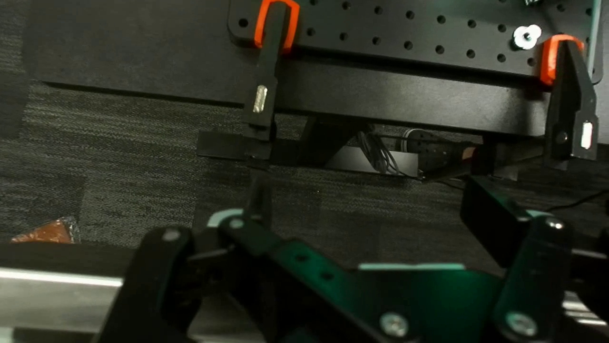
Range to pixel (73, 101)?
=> 1052 millimeters
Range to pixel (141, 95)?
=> 279 millimeters
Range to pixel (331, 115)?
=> 289 millimeters
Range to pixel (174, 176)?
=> 1048 millimeters
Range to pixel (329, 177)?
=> 1103 millimeters
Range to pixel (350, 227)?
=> 1095 millimeters
